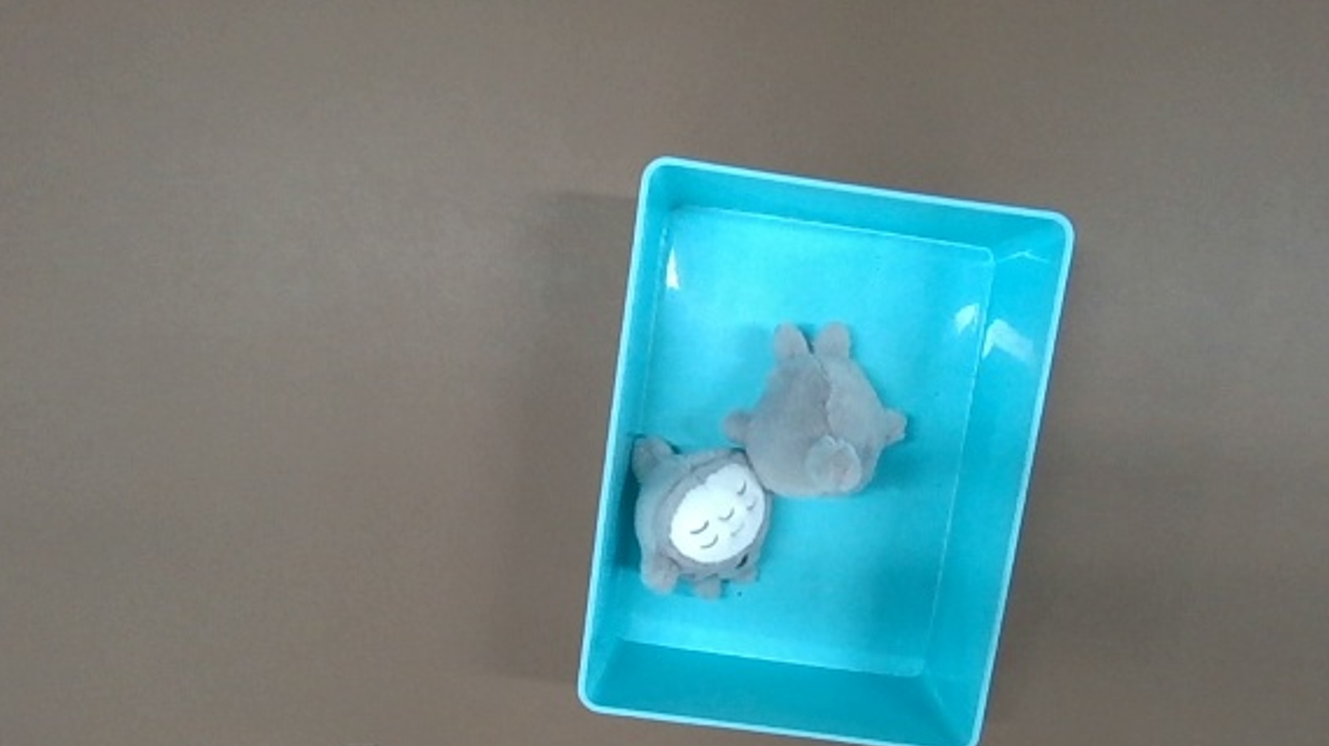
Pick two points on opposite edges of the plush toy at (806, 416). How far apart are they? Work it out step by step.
True size ≈ 8.7 cm
Edge pixels: (748, 459), (864, 376)
Size in the image = √((864 - 748)² + (459 - 376)²) = 143 px
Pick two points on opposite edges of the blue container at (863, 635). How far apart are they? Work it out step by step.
True size ≈ 32.4 cm
Edge pixels: (783, 732), (860, 187)
Size in the image = √((860 - 783)² + (732 - 187)²) = 550 px
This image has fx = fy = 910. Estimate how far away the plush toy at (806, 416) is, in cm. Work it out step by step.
Distance = focal length · true size / size in the image = 910 · 8.7 / 143 = 55.4 cm
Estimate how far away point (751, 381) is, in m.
0.612
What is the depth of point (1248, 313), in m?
0.609
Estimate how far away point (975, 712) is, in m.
0.543
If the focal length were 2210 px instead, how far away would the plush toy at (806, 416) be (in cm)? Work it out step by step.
Distance = focal length · true size / size in the image = 2210 · 8.7 / 143 = 134.5 cm
